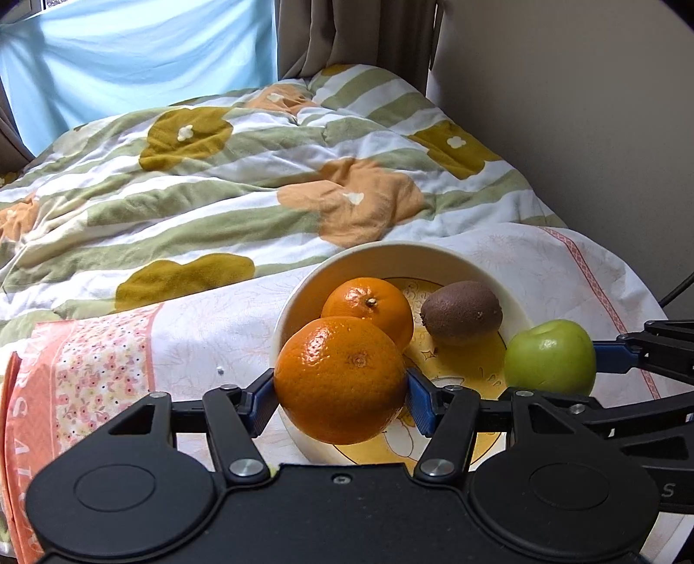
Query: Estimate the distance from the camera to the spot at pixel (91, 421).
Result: 18.4 cm.
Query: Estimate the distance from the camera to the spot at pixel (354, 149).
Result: 67.4 cm.
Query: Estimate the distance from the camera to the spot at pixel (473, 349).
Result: 23.7 cm.
